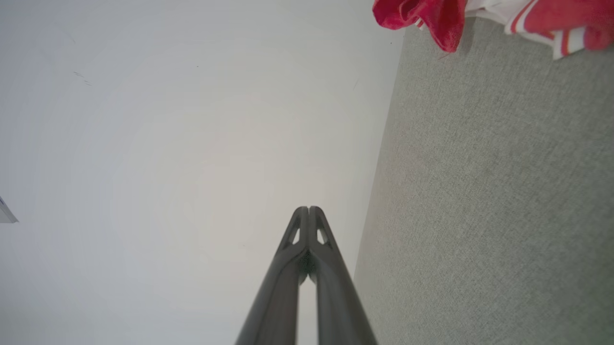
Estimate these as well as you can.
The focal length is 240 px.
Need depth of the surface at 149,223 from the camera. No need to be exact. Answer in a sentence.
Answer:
From the lens, the surface at 149,223 is about 63 cm away.
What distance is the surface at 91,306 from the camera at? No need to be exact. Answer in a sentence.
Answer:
Looking through the camera, the surface at 91,306 is about 70 cm away.
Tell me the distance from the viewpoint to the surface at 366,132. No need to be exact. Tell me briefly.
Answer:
The scene depth at the surface at 366,132 is 59 cm.
